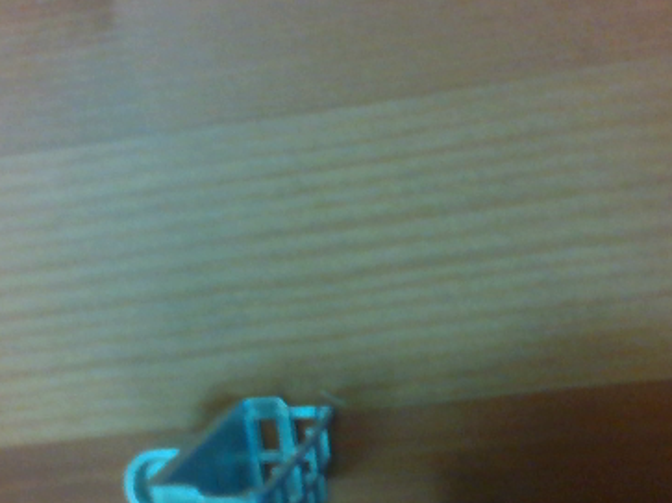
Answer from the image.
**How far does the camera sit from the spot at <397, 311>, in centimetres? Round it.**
16 centimetres

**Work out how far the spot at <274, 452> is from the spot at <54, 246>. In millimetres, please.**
44 millimetres

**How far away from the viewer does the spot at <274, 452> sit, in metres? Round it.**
0.16 metres

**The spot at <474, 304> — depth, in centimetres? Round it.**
16 centimetres

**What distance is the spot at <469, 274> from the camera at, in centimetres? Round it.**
16 centimetres

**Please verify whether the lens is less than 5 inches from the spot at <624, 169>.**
no

